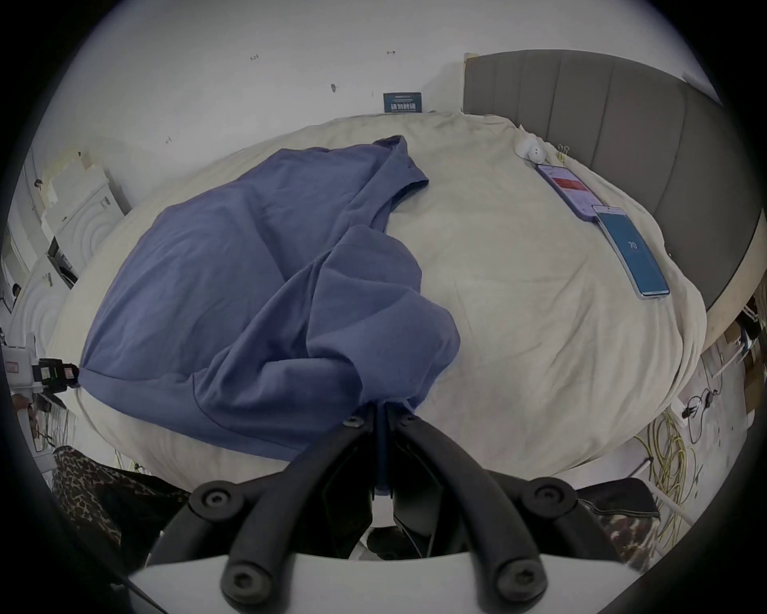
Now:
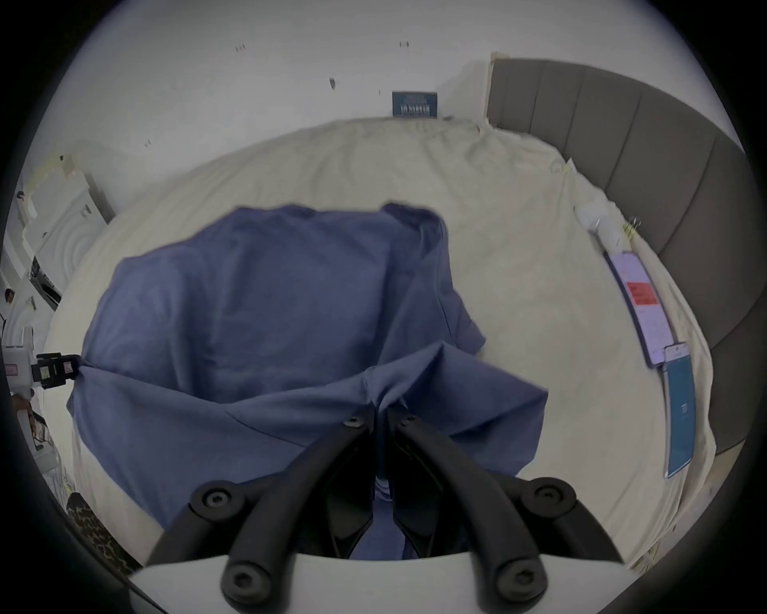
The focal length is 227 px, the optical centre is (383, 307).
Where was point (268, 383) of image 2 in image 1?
[303, 203]
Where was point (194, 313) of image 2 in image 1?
[252, 194]
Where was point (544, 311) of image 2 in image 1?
[472, 178]
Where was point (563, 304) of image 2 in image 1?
[489, 177]
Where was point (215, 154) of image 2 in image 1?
[232, 149]
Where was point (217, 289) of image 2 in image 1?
[269, 183]
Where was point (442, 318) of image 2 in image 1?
[401, 168]
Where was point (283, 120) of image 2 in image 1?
[293, 120]
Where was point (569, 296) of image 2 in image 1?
[494, 175]
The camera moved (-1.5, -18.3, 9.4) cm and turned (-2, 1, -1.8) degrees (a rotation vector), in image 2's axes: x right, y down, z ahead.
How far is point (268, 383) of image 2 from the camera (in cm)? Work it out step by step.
Same point in image 1: (303, 203)
Lens distortion: too large to triangulate
Depth by eye ≈ 13.6 cm
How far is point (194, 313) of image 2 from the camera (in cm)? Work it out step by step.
Same point in image 1: (252, 194)
Lens distortion: too large to triangulate
Depth by eye ≈ 16.1 cm
